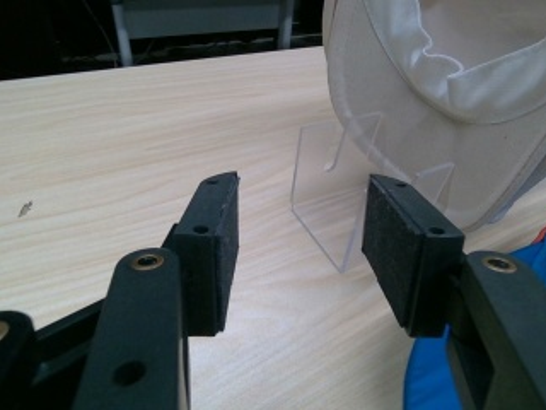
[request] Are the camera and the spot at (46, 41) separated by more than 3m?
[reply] no
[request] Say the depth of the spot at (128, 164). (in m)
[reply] 0.300m
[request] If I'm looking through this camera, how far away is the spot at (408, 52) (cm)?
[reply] 22.3cm
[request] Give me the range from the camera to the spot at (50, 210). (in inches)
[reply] 10.1in
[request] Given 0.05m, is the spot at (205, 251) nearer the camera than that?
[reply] no
